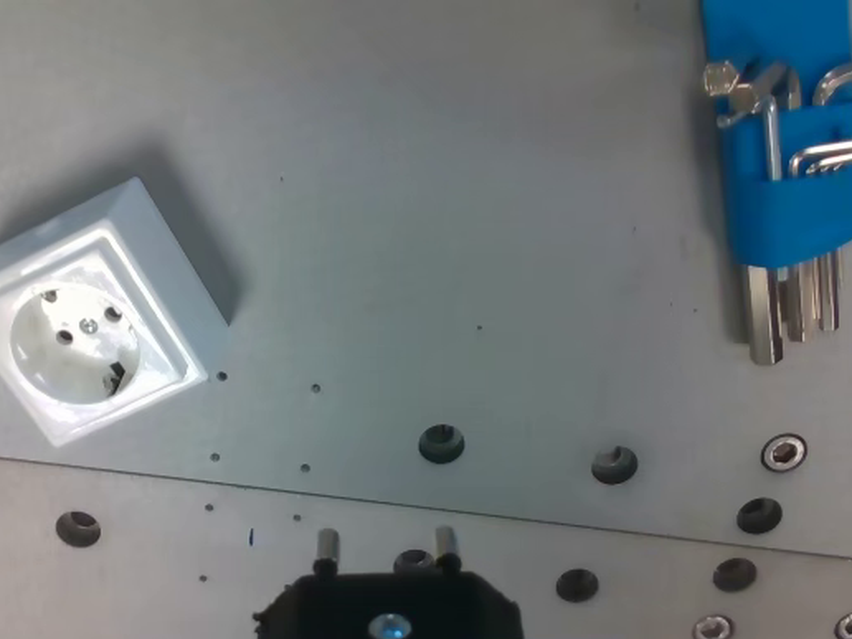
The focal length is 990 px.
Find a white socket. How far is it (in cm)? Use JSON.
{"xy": [60, 304], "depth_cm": 32.8}
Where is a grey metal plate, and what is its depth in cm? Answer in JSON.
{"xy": [446, 213], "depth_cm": 35.5}
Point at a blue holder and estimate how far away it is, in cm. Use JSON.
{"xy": [786, 222], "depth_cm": 33.4}
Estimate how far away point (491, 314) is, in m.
0.373
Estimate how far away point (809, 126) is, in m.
0.326
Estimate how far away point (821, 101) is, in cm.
32.6
